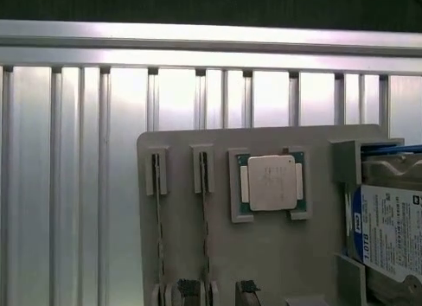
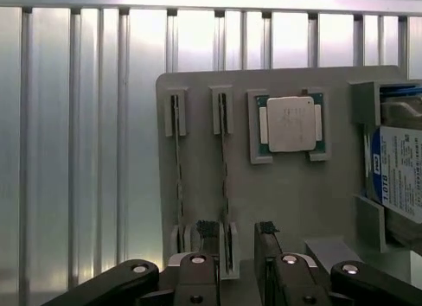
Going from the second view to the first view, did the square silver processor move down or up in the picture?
Down

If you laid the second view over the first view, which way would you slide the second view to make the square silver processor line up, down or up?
Down

